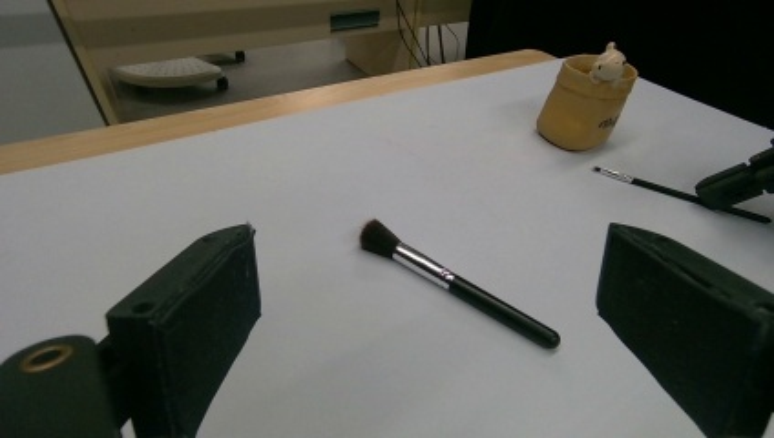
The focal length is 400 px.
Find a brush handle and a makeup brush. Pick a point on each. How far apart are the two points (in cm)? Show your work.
Brush handle: at (466, 291), depth ≈ 25.9 cm
Makeup brush: at (380, 241), depth ≈ 28.5 cm
Difference in the image plane ≈ 6.4 cm
Depth difference = 28.5 − 25.9 = 2.6 cm
Straight-line distance = √(difference in the image plane² + depth difference²) = √(6.4² + 2.6²) = 6.9 cm
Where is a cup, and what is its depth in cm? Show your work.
Position in the image: (581, 110)
Opposite edges: (553, 87), (618, 116)
Apparent size = √((618 − 553)² + (116 − 87)²) = 71 px
Physical size ≈ 7.1 cm
Distance from the camera = focal length × physical size ÷ apparent size = 400 × 7.1 ÷ 71 = 40.0 cm
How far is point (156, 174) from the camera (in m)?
0.347
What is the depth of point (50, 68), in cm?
109.6
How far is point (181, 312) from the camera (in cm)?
6.5
